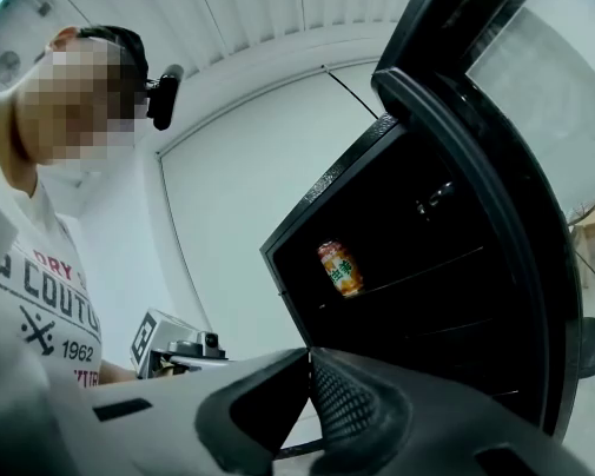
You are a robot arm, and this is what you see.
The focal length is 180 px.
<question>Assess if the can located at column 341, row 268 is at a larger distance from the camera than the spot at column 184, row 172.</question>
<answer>no</answer>
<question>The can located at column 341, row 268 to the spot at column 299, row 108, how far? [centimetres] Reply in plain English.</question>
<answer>The vector from the can located at column 341, row 268 to the spot at column 299, row 108 has a length of 135.7 cm.</answer>
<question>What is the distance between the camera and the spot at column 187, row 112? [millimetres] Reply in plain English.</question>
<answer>The estimated depth of the spot at column 187, row 112 from the camera is 1220 mm.</answer>
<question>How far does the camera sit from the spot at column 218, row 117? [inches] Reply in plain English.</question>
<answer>The spot at column 218, row 117 sits 51.8 in from the camera.</answer>
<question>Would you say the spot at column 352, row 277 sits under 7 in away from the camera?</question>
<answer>no</answer>
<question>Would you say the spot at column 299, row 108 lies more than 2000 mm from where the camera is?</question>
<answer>no</answer>
